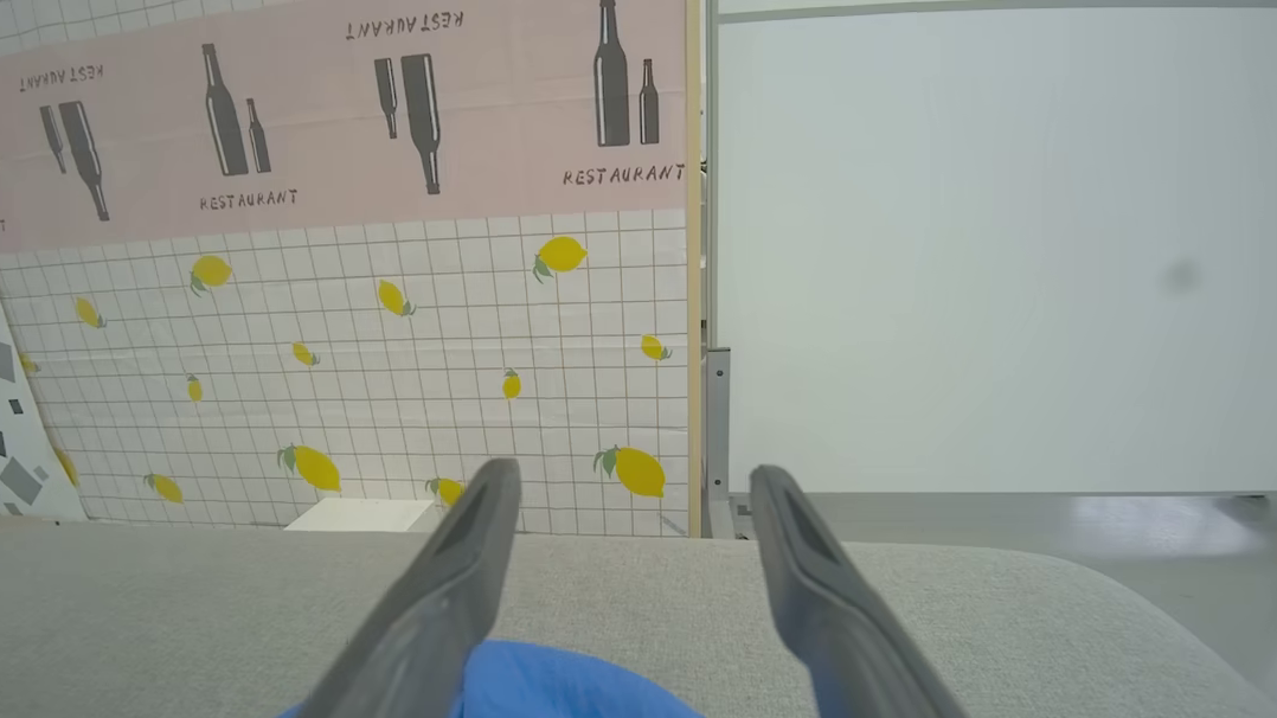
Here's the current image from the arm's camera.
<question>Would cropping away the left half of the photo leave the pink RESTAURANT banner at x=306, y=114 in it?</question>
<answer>no</answer>
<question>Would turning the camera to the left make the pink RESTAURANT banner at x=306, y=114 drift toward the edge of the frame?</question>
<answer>no</answer>
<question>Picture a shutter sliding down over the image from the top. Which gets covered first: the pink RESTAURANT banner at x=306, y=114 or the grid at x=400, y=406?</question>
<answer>the pink RESTAURANT banner</answer>
